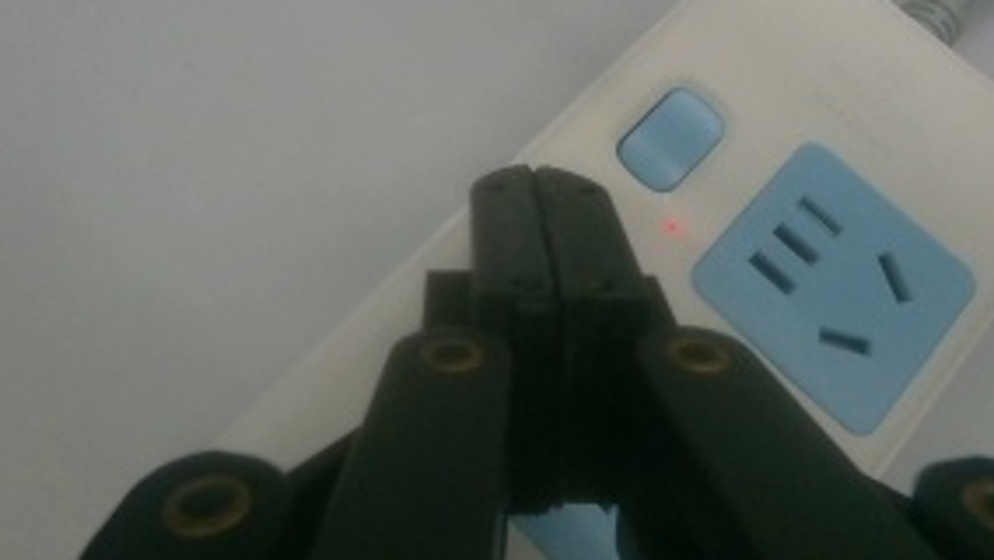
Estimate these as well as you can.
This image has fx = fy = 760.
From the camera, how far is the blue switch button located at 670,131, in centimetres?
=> 12.2 cm.
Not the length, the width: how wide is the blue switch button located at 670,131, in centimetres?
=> 1.1 cm.
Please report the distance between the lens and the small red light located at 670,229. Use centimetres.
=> 11.7 cm.
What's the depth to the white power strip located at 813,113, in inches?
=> 4.9 in.
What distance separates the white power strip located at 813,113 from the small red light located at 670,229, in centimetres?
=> 3.3 cm.
